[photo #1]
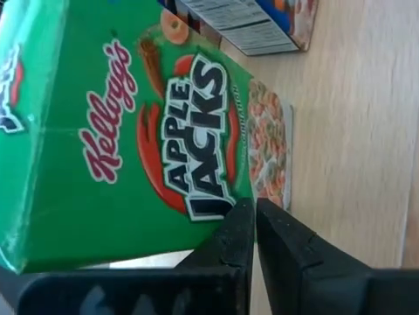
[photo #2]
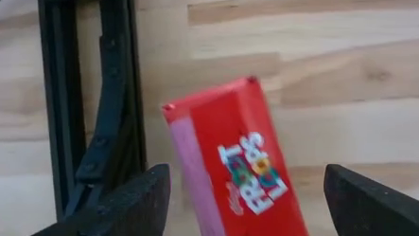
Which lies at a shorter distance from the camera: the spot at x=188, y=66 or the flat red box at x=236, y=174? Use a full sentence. The nearer to the camera, of the spot at x=188, y=66 and the flat red box at x=236, y=174, is the flat red box at x=236, y=174.
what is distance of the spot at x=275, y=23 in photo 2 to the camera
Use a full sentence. From the lens, the spot at x=275, y=23 in photo 2 is about 0.233 meters away.
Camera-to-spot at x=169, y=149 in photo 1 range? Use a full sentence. Seen from the camera, the spot at x=169, y=149 in photo 1 lies at a depth of 0.086 meters.
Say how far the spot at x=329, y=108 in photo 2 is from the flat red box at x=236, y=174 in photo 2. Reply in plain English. Straight-line distance, the spot at x=329, y=108 in photo 2 to the flat red box at x=236, y=174 in photo 2: 0.116 meters.
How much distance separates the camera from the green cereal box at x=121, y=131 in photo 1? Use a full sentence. In camera coordinates, the green cereal box at x=121, y=131 in photo 1 has a depth of 0.075 meters.
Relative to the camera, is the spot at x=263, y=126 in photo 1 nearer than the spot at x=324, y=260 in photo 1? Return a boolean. False
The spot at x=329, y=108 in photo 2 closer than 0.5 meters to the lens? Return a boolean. True
